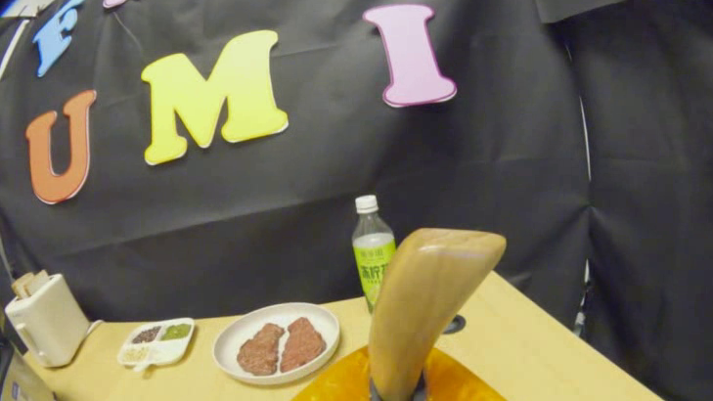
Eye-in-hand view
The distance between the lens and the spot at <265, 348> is 39.8 centimetres.
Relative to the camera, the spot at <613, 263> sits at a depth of 63.4 centimetres.
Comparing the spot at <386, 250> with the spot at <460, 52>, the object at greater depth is the spot at <460, 52>.
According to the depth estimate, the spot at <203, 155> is 61.2 centimetres from the camera.
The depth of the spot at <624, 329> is 58.3 centimetres.
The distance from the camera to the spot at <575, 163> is 68.1 centimetres.
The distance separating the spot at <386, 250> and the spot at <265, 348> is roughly 24.6 centimetres.
